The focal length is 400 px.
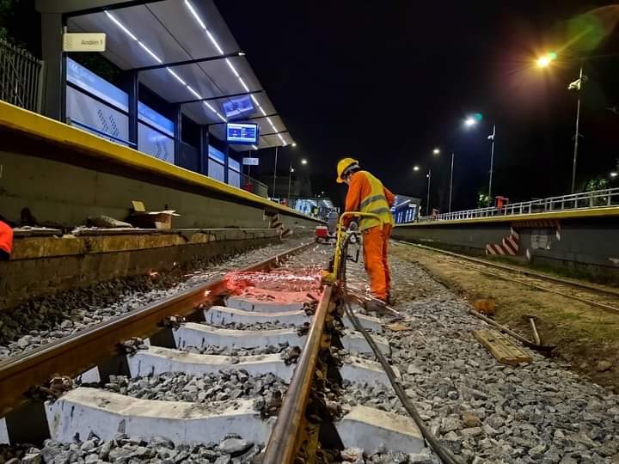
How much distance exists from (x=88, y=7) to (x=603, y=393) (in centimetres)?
1224

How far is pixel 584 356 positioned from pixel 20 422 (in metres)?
4.49

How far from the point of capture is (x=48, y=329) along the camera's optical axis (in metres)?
3.43

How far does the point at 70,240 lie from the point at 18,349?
1644 mm

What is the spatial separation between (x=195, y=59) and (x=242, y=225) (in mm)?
6629

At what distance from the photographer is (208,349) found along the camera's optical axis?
3.01 meters

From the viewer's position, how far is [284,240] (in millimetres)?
21219

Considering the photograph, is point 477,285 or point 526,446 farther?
point 477,285

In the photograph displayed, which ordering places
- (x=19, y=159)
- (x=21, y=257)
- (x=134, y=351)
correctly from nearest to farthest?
(x=134, y=351), (x=21, y=257), (x=19, y=159)

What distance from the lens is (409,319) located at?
15.9ft

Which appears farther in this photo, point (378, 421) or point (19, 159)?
point (19, 159)

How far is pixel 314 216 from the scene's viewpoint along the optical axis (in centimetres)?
4109

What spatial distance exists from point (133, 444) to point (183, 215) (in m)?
7.58

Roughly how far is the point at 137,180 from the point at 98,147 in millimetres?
1546

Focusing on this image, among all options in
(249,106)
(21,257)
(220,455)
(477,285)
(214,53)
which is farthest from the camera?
(249,106)

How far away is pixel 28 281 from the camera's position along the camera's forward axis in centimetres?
388

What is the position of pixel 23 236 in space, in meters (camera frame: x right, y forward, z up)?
(-2.66, 3.77, -0.04)

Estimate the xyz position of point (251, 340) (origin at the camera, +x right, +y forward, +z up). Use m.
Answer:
(-0.44, 3.07, -0.83)

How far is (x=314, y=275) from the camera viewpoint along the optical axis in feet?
25.1

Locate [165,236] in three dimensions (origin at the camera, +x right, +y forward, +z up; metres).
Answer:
(-2.36, 6.62, -0.08)

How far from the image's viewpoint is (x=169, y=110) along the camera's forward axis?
20.1 m

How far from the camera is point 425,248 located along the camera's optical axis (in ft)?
78.9
